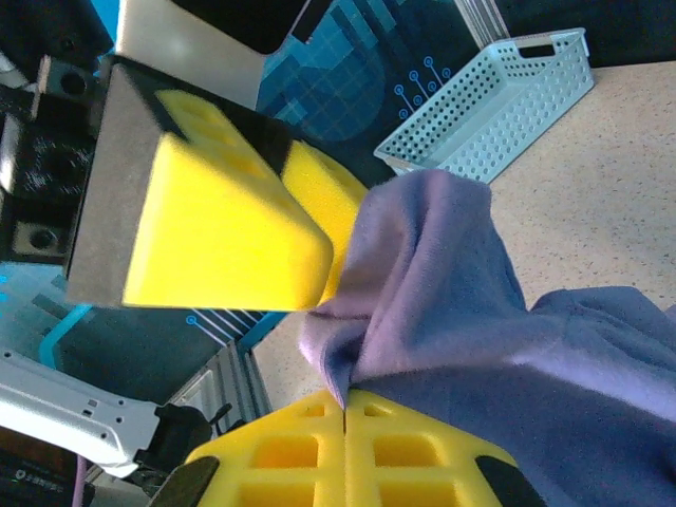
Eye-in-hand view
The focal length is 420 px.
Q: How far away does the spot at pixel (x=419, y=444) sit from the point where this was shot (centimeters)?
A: 7.1
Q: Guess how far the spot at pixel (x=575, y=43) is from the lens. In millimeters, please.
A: 559
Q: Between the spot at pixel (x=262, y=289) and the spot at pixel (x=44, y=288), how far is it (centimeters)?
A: 71.9
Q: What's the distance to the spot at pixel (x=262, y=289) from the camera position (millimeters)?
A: 80
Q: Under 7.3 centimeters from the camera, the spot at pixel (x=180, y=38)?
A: no
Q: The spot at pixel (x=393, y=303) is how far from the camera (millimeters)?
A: 99
